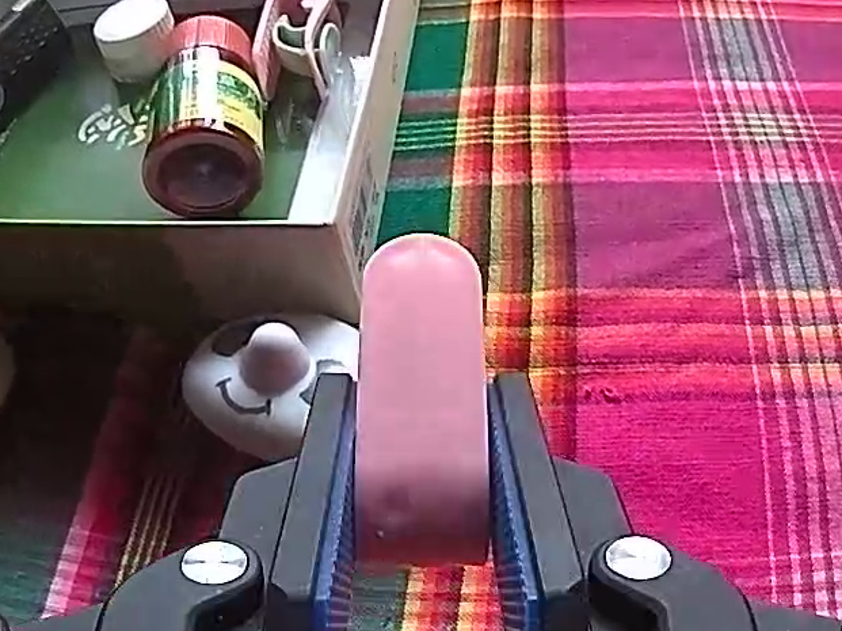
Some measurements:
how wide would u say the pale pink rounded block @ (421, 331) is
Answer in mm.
17
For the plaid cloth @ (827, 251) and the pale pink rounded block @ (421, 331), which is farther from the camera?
plaid cloth
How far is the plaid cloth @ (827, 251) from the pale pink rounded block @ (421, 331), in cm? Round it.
12
